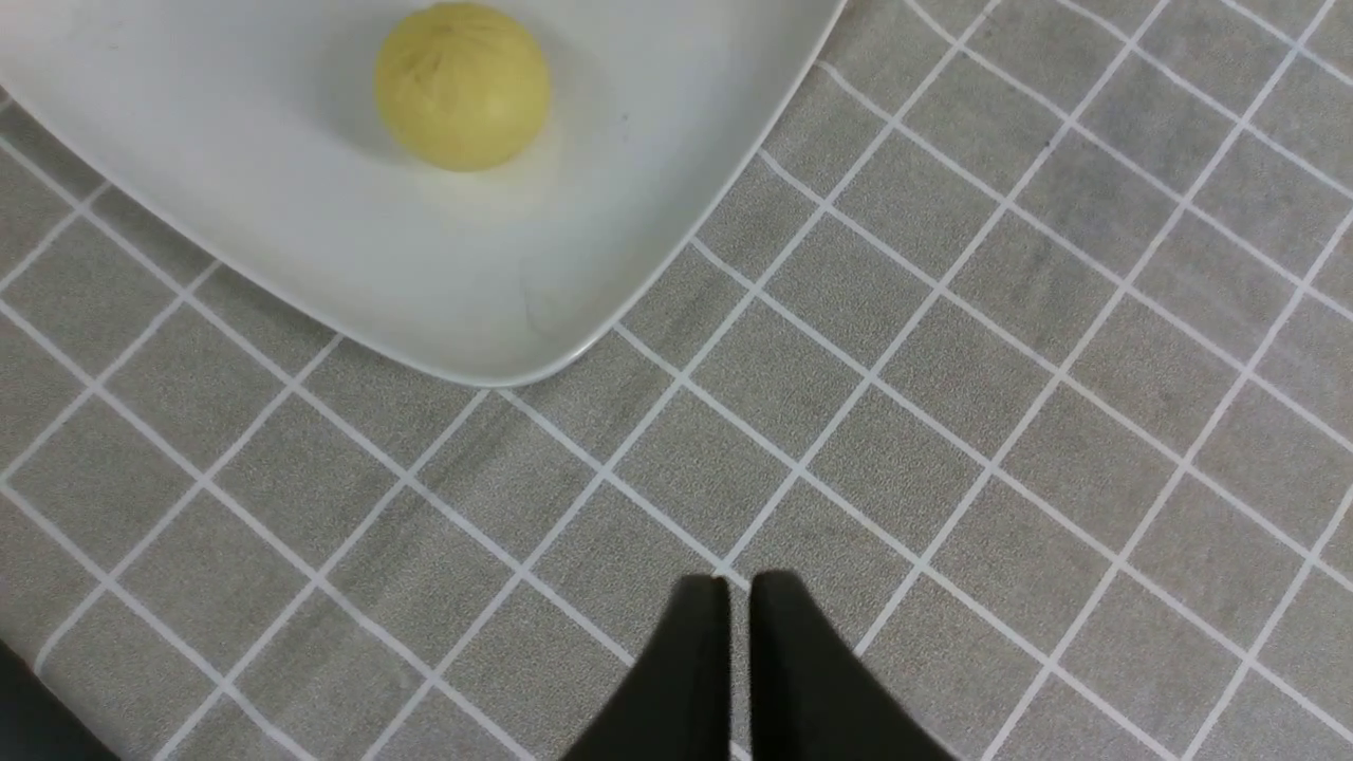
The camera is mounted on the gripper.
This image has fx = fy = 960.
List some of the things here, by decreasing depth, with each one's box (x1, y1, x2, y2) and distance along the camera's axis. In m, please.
white plate: [0, 0, 845, 386], 0.329 m
yellow potato: [374, 2, 551, 171], 0.294 m

